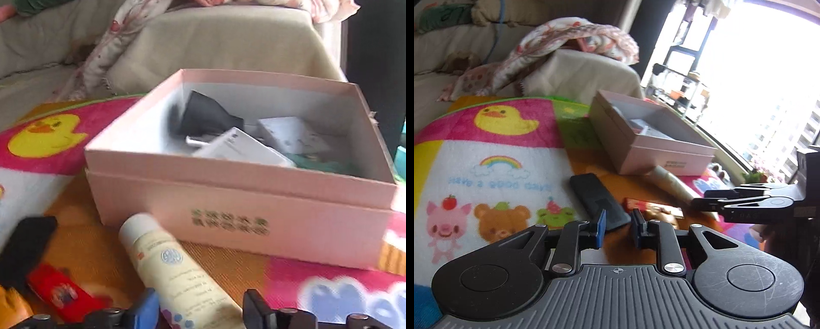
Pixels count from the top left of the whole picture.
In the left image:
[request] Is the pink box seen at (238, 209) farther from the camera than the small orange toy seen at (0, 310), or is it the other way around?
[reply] The pink box.
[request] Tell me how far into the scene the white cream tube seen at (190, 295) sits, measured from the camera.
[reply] 5.2 inches.
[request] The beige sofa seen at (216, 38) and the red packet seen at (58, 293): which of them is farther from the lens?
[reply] The beige sofa.
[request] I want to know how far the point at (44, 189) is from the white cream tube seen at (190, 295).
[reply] 8.6 inches.
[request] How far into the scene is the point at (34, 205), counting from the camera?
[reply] 10.4 inches.
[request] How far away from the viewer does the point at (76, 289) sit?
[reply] 6.7 inches.
